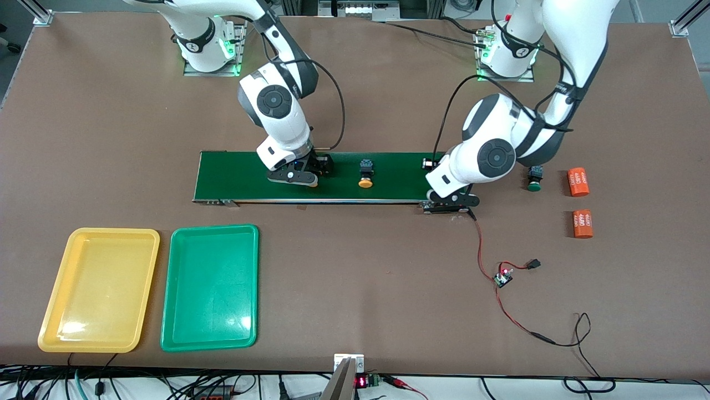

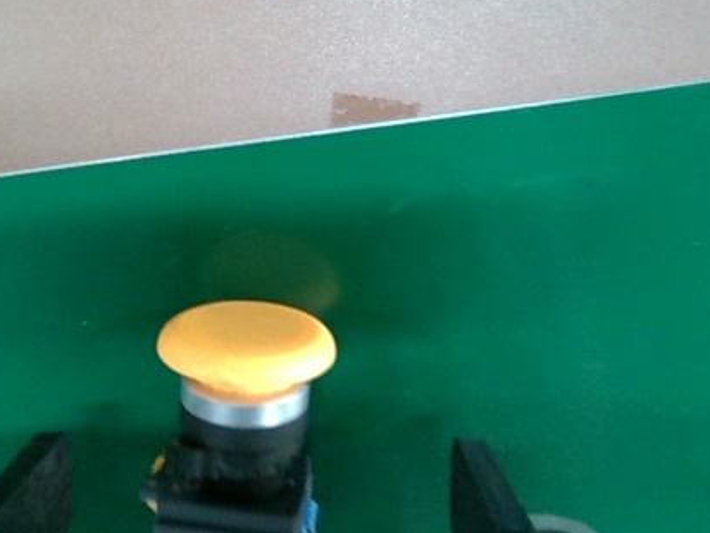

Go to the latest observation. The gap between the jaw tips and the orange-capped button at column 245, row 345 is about 33 millimetres.
